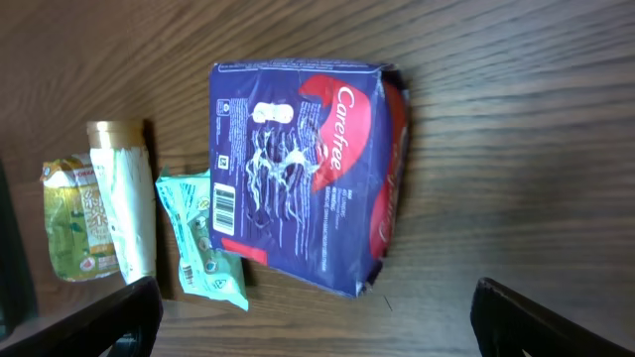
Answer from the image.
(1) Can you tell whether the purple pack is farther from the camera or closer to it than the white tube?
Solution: closer
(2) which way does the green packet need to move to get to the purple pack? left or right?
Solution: right
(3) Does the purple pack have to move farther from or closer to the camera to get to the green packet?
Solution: farther
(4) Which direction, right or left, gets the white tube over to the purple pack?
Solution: right
